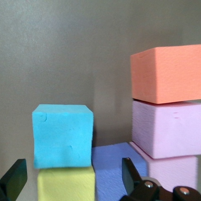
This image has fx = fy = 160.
Q: What tool-frame translation puts the tip on the blue-purple block at (117, 167)?
[1] 4.7 centimetres right, 1.5 centimetres down and 1.2 centimetres forward [2] 4.7 centimetres left, 1.5 centimetres down and 1.2 centimetres forward
A: [1] 4.7 centimetres right, 1.5 centimetres down and 1.2 centimetres forward
